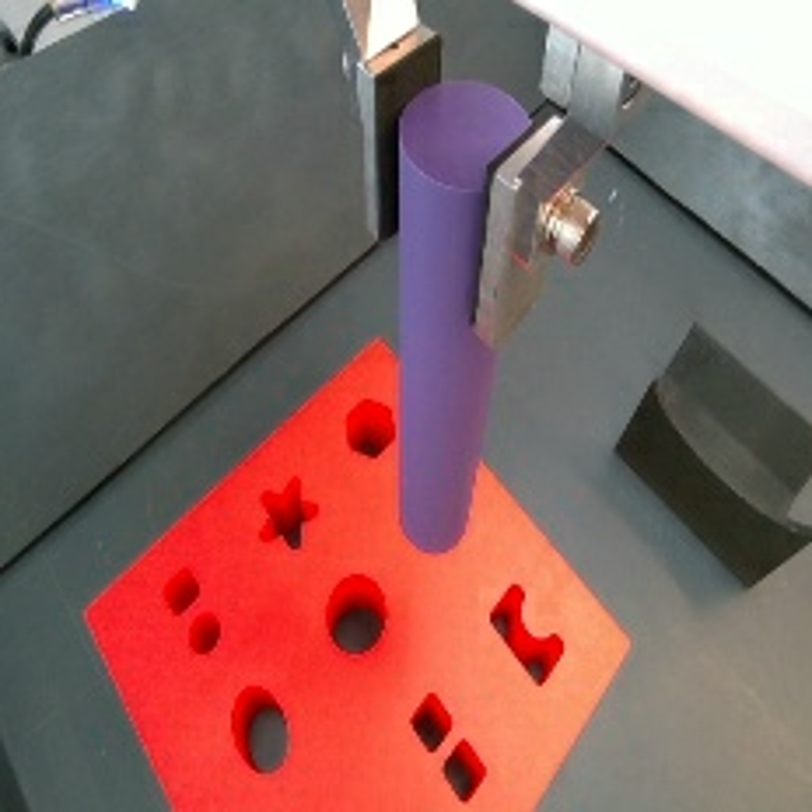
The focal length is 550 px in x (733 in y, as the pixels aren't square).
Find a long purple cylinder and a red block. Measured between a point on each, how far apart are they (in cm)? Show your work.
Long purple cylinder: at (439, 337), depth: about 16.0 cm
Red block: at (330, 743), depth: about 29.3 cm
Difference in the image plane: about 16.6 cm
Depth difference = 29.3 - 16.0 = 13.3 cm
Straight-line distance = sqrt(difference in the image plane^2 + depth difference^2) = sqrt(16.6^2 + 13.3^2) = 21.3 cm
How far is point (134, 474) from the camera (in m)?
0.406
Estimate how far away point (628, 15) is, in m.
0.070
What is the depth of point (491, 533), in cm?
34.9
